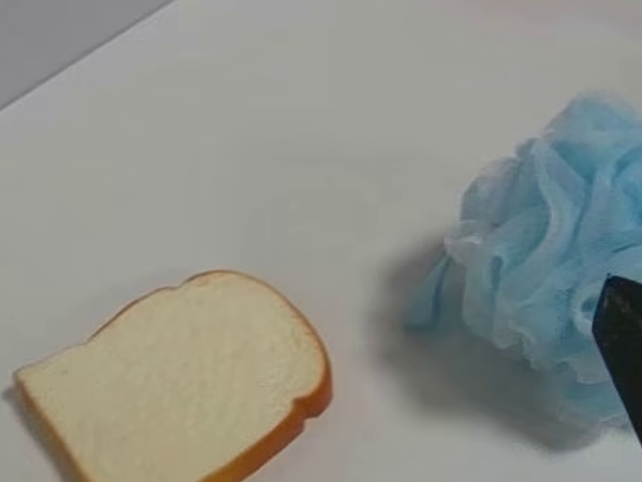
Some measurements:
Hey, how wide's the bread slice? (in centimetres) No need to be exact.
around 13 cm

